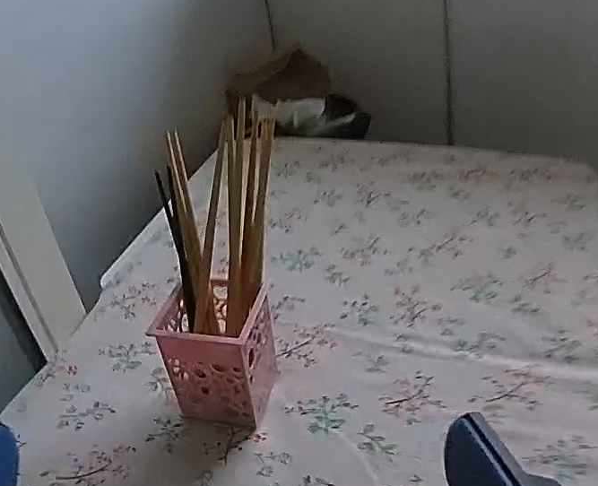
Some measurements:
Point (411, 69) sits 1144 mm from the camera.
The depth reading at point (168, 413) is 451 mm.
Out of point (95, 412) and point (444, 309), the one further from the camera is point (444, 309).
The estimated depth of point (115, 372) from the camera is 492 mm.
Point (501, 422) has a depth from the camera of 409 mm.
